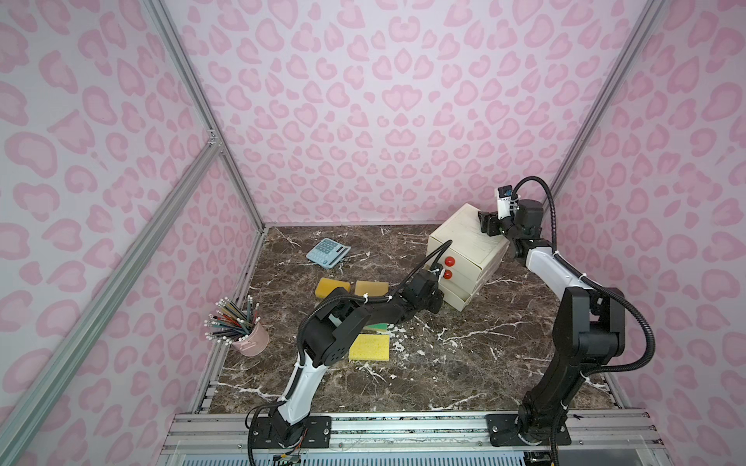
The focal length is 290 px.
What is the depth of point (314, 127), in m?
0.96
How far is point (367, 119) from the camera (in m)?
0.94
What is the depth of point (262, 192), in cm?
115.4
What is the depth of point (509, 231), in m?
0.80
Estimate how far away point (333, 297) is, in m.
0.58
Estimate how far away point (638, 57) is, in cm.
76.8
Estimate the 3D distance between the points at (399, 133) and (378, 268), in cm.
48.1
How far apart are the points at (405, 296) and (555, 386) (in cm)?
37.7
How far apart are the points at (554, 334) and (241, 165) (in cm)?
108.5
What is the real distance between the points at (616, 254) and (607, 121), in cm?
40.4
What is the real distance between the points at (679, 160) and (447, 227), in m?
0.56
